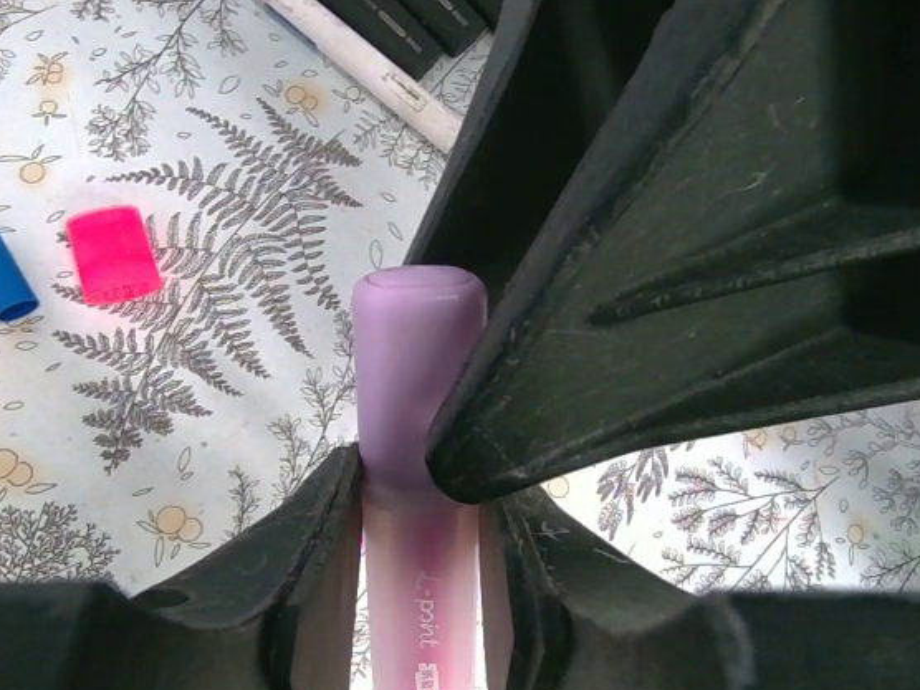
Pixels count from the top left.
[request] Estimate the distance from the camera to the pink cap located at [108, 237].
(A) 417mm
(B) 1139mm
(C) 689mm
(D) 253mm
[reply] D
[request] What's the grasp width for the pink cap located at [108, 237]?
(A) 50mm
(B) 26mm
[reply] B
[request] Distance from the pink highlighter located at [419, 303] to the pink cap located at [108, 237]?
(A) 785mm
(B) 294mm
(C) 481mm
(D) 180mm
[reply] D
